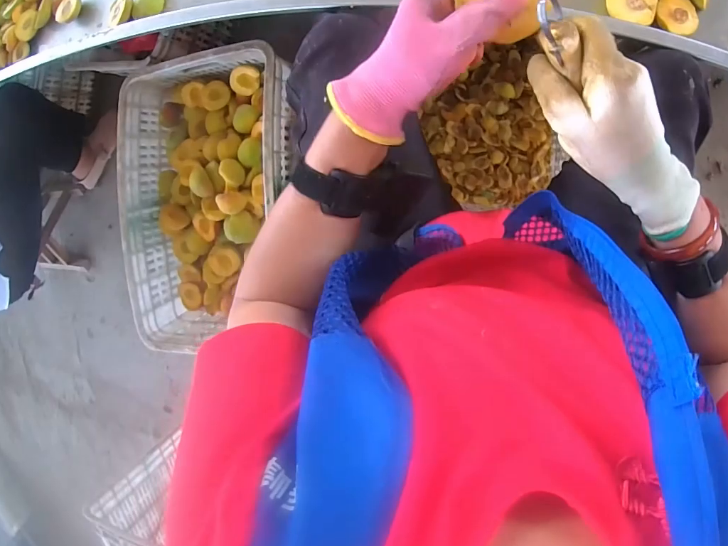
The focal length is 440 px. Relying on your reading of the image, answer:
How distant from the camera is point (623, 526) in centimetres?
13.9

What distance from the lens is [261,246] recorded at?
345 mm

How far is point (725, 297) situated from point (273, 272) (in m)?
0.354

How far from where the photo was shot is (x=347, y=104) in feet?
0.929

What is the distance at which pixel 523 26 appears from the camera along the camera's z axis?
0.247 metres

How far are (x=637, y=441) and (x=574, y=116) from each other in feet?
0.638

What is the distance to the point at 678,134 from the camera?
0.365 metres

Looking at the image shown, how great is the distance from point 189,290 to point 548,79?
0.841m

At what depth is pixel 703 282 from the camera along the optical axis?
24.3 cm

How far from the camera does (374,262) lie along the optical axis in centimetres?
34.8

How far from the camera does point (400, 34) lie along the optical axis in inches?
9.99

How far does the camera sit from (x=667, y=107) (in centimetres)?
36.4

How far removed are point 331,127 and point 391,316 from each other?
0.140 metres

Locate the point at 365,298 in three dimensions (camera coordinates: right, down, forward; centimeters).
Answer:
(0.1, 1.9, 33.8)

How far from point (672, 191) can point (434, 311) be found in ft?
0.582

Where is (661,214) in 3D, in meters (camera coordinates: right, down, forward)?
(0.192, -0.040, 0.236)

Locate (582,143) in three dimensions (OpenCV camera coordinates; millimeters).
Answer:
(131, -82, 235)

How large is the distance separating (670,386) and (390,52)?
0.257 meters
